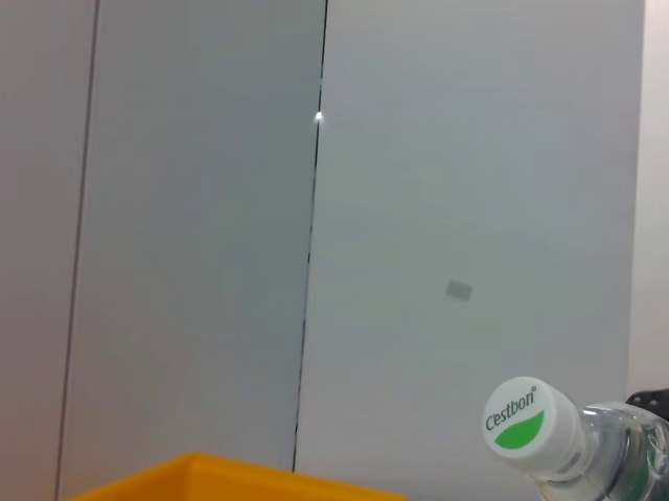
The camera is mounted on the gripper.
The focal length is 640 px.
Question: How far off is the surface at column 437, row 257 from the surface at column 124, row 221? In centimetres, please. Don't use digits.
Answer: Forty-four centimetres

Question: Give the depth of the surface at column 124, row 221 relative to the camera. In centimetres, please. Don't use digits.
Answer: Fifty-three centimetres

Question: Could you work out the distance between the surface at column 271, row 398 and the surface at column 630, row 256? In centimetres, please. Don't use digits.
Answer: Forty-seven centimetres

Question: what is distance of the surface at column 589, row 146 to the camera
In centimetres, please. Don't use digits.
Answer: Eighty centimetres

